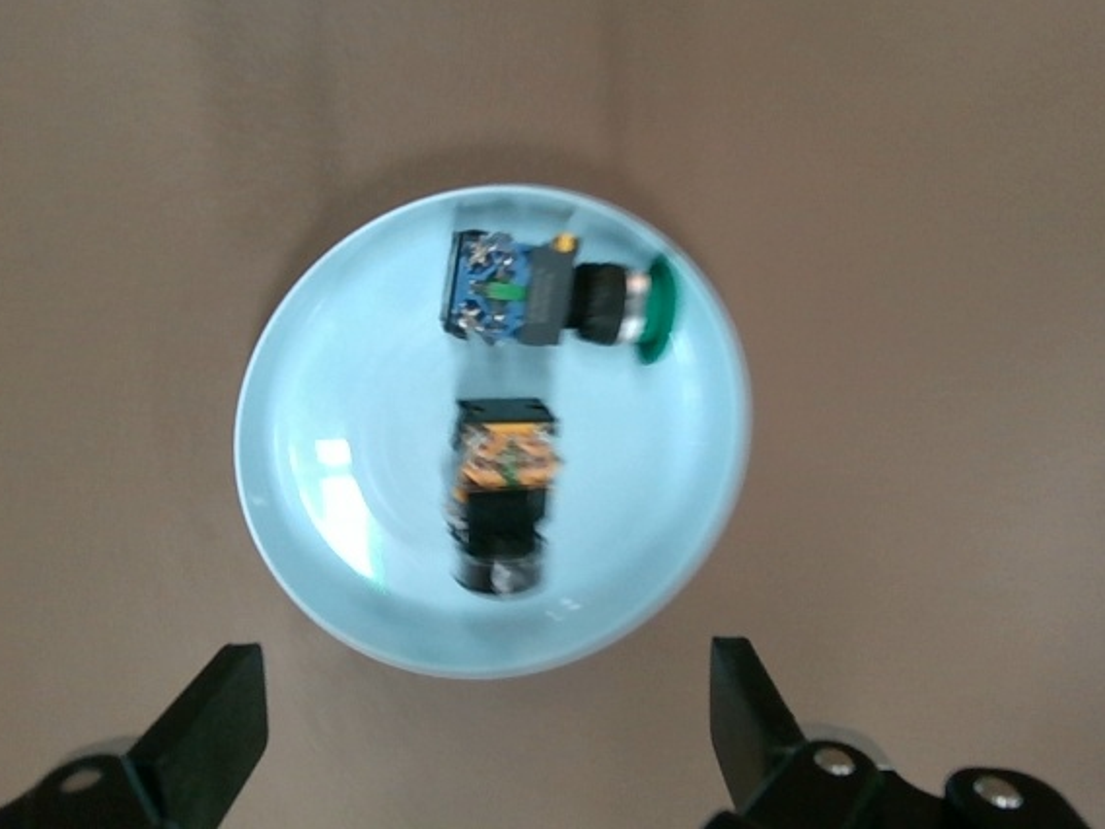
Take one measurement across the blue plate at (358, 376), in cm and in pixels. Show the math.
Real size: about 18.6 cm
Edge pixels: (236, 431), (748, 431)
Size in the image = 748 - 236 = 512 px
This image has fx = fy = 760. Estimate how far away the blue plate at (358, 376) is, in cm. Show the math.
Depth = focal length * real size / size in the image = 760 * 18.6 / 512 = 27.6 cm
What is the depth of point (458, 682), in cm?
31.2
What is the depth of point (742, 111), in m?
0.280
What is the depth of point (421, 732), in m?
0.313
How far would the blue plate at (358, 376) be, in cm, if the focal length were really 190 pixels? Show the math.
Depth = focal length * real size / size in the image = 190 * 18.6 / 512 = 6.9 cm
